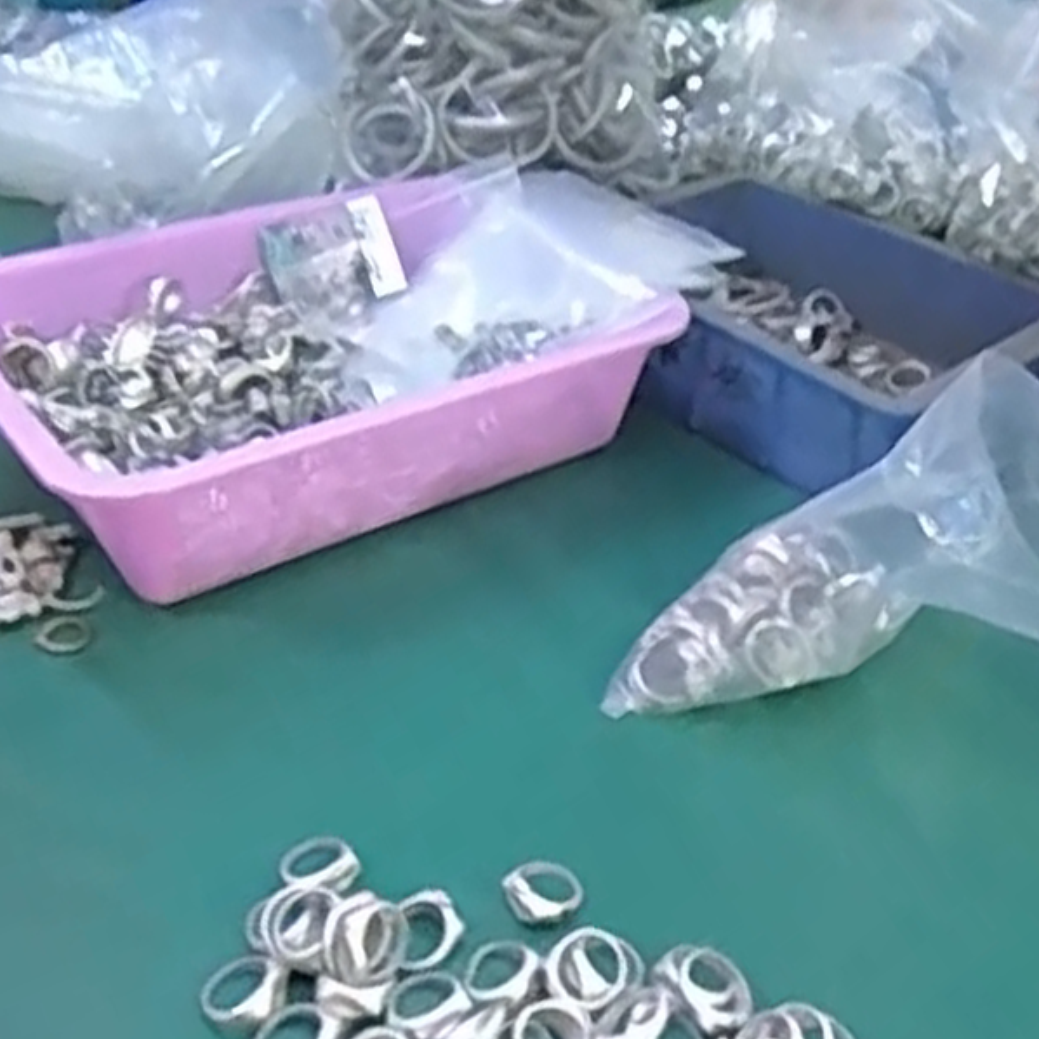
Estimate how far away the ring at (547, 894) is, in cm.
41.9
